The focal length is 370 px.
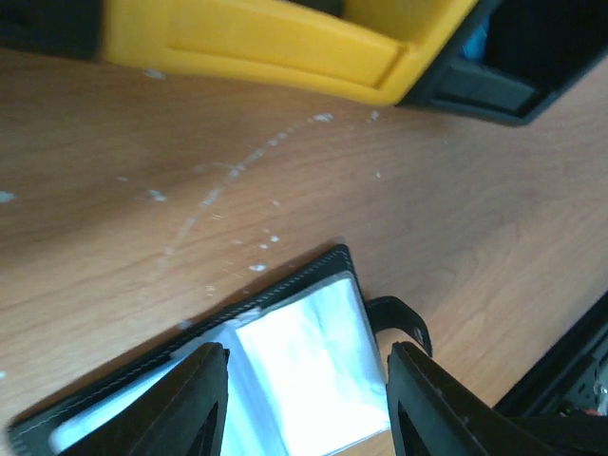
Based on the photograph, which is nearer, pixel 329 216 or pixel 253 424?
pixel 253 424

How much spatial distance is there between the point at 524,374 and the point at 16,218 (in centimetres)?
39.6

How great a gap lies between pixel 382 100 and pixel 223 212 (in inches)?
3.37

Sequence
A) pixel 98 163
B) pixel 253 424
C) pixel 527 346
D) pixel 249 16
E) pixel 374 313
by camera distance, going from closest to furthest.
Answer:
pixel 249 16 → pixel 98 163 → pixel 253 424 → pixel 374 313 → pixel 527 346

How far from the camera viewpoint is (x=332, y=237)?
0.647 ft

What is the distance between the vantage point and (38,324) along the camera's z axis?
0.424 ft

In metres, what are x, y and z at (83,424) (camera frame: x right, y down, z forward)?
(-0.076, 0.068, 0.129)

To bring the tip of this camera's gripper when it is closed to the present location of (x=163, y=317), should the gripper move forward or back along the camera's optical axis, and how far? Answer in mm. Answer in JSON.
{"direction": "forward", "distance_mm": 58}

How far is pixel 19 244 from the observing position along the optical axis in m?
0.124

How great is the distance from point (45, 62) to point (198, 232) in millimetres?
79

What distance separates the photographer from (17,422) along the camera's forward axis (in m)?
0.128

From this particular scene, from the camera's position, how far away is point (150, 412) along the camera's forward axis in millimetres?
60

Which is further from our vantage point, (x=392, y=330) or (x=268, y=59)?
(x=392, y=330)

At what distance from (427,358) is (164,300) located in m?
0.110

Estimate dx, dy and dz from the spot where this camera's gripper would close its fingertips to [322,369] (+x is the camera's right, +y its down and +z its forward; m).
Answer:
(0.009, 0.035, 0.090)

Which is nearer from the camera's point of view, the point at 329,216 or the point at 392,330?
the point at 329,216

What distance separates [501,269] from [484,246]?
0.107ft

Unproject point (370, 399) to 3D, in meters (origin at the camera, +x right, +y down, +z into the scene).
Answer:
(0.037, 0.091, 0.198)

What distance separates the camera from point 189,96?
0.492 feet

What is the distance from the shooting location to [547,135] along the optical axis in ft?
1.036

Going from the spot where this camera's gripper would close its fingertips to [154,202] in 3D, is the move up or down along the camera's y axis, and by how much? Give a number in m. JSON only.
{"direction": "up", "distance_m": 0.045}

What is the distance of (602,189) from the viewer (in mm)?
393

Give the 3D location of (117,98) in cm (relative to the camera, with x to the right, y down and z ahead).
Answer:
(-6.8, -4.8, 13.6)

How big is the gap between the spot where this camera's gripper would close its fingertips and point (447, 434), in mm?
41

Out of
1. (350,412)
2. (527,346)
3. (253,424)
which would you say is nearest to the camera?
(253,424)

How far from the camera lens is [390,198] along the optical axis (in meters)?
0.219

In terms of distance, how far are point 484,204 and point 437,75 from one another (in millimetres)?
140
